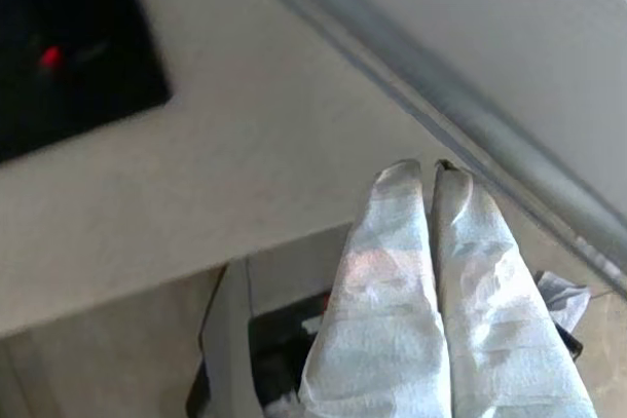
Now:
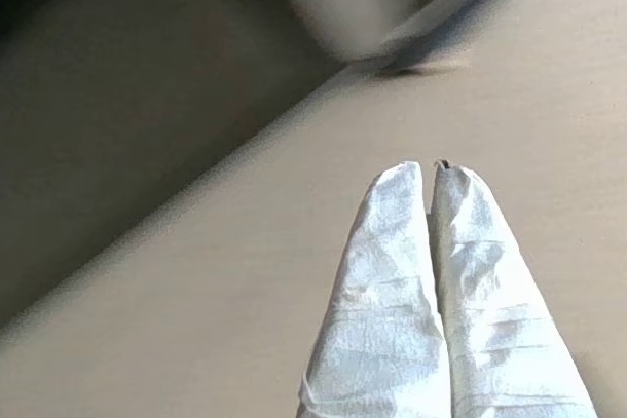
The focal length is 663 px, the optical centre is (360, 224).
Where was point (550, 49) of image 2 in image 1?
out of view
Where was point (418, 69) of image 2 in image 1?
out of view
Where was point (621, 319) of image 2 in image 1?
out of view
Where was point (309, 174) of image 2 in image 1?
out of view
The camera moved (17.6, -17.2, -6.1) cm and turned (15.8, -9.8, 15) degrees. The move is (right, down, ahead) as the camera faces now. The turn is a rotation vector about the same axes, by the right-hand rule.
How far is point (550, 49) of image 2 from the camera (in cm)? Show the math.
Same point in image 1: out of view, so can't triangulate
Depth by eye ≈ 41.8 cm
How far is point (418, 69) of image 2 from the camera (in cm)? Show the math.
Same point in image 1: out of view, so can't triangulate
Depth by eye ≈ 42.1 cm
